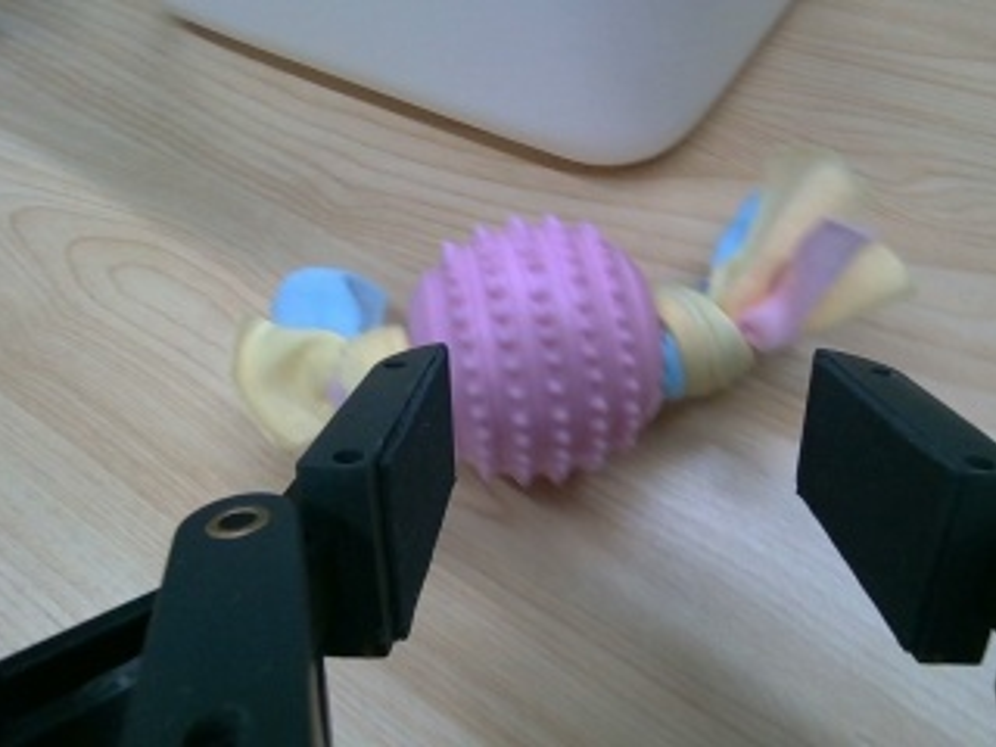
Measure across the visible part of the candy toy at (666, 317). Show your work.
Real size ≈ 14.3 cm
Endpoints: (257, 418), (898, 261)
Size in pixels = √((898 - 257)² + (418 - 261)²) = 660 px
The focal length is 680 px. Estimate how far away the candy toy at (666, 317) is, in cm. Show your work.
Distance from the camera = focal length × real size / size in pixels = 680 × 14.3 / 660 = 14.7 cm
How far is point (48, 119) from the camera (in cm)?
25.0
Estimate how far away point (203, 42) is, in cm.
27.0
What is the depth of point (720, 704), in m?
0.137
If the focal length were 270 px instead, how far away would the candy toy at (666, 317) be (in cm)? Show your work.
Distance from the camera = focal length × real size / size in pixels = 270 × 14.3 / 660 = 5.8 cm
